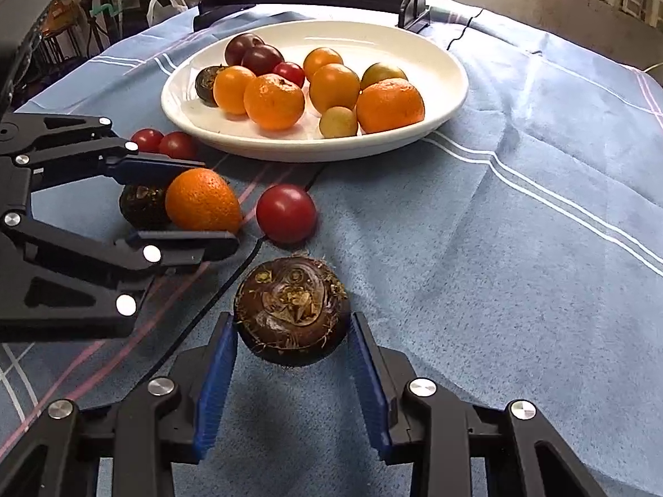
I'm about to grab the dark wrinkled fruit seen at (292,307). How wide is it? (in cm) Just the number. 3.9
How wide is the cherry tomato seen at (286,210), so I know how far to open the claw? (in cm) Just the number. 3.1
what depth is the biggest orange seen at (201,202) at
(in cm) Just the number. 16.9
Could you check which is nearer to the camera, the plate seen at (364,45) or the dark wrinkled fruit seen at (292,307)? dark wrinkled fruit
